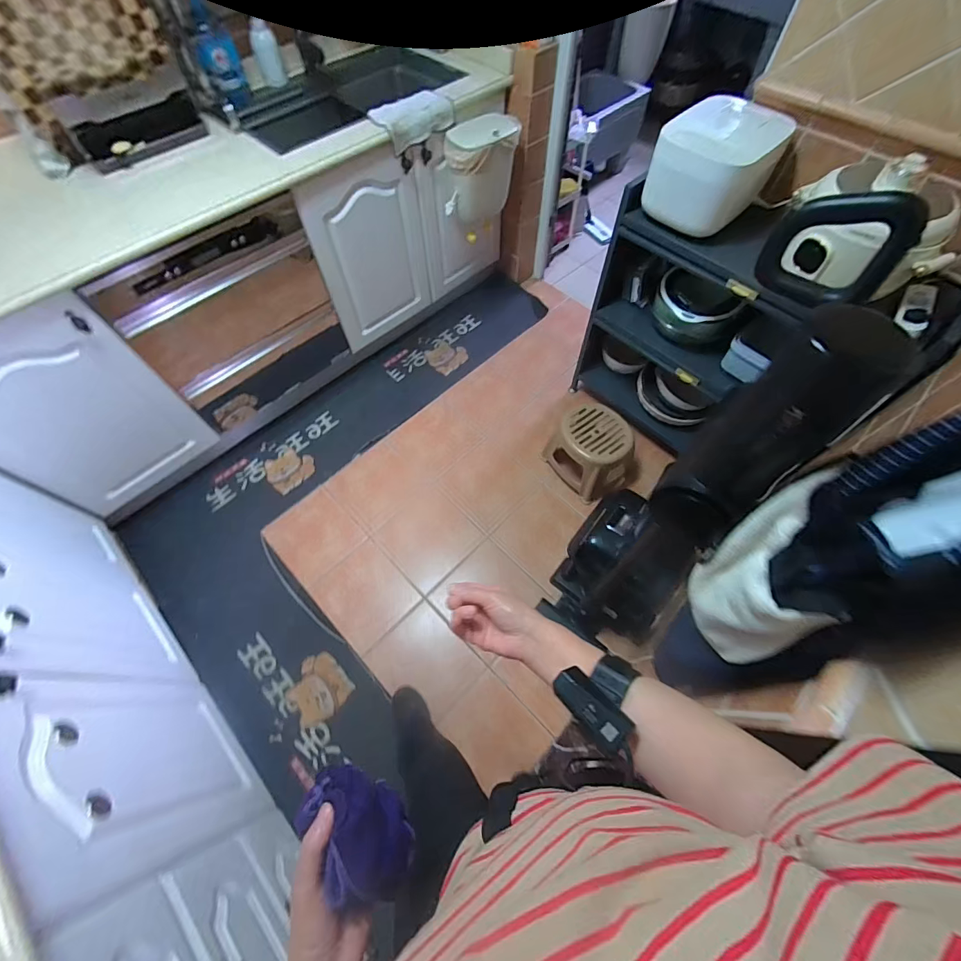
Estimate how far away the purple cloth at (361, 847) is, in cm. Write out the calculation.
Opposite edges: (330, 765), (388, 901)
True size ≈ 13.1 cm
Size in the image = √((388 − 330)² + (901 − 765)²) = 148 px
Focal length ≈ 410 px
Distance = focal length × true size ÷ size in the image = 410 × 13.1 ÷ 148 = 36.3 cm
